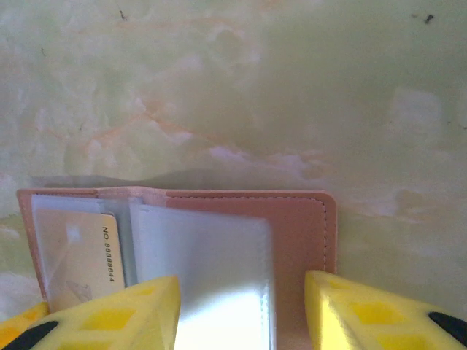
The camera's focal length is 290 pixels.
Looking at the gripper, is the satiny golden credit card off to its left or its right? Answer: left
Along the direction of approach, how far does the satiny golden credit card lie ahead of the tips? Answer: 4.0 cm
